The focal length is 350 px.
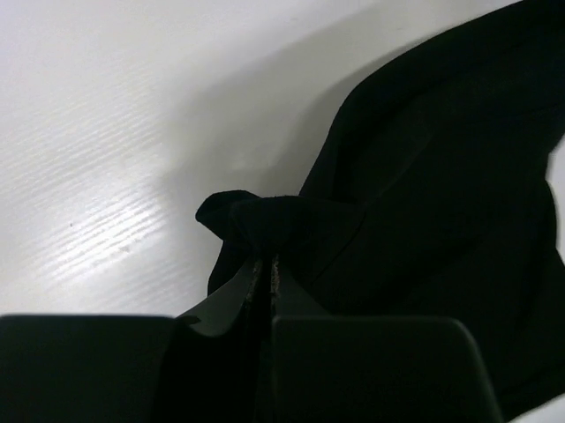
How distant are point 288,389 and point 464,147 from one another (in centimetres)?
26.6

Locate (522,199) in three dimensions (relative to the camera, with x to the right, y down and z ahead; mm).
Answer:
(189, -12, 271)

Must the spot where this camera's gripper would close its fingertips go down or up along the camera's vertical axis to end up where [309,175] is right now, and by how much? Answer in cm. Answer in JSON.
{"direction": "up", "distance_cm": 4.3}

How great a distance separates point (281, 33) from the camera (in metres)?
0.22

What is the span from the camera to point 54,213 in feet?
0.69

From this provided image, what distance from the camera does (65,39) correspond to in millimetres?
198

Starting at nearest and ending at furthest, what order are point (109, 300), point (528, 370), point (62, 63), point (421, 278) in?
point (62, 63) < point (109, 300) < point (421, 278) < point (528, 370)

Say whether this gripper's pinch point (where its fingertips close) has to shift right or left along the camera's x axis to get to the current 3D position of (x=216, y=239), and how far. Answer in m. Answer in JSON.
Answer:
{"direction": "left", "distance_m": 0.039}

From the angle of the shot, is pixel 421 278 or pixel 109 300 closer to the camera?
pixel 109 300

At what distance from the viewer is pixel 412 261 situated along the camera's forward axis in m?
0.26

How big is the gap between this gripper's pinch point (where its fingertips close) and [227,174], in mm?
98

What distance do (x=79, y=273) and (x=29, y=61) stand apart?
0.13 m

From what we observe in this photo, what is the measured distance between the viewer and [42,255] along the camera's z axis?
0.704ft

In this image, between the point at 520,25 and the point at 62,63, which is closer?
the point at 62,63

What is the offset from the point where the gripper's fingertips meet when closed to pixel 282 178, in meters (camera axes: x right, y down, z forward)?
(0.006, -0.042, 0.091)

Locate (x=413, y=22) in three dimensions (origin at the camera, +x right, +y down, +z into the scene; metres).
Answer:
(0.093, -0.136, 0.243)

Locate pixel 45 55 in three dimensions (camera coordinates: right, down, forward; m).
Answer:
(-0.136, -0.092, 0.197)

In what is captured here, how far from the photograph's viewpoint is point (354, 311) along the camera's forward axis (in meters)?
0.25

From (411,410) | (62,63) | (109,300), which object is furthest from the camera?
(109,300)

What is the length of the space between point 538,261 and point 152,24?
1.098 ft

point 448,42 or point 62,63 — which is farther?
point 448,42

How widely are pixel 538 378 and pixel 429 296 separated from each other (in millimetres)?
137

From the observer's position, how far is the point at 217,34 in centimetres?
21.6

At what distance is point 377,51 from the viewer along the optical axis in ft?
0.79

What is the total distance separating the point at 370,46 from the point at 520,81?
0.11 m

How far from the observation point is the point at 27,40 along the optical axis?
19.4 centimetres

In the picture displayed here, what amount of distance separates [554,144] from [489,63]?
8.8 centimetres
